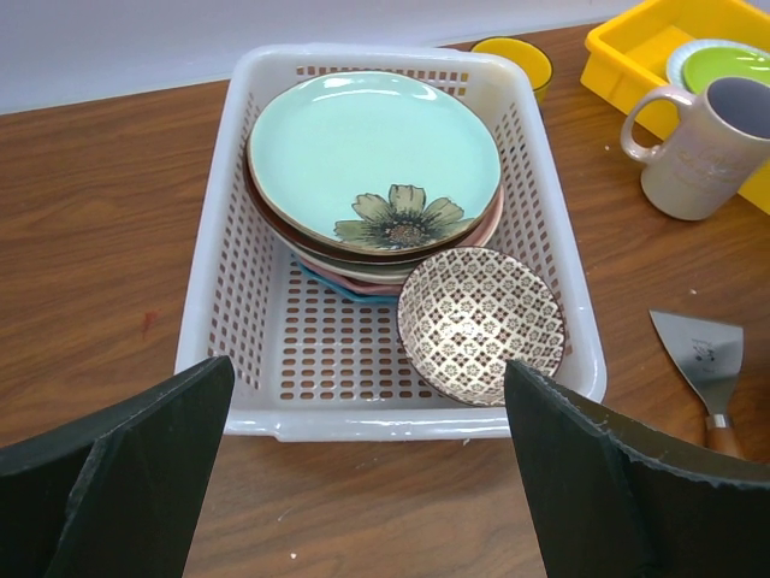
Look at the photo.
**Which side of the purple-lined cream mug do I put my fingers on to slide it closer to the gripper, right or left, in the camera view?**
Right

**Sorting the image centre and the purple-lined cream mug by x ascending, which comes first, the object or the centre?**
The centre

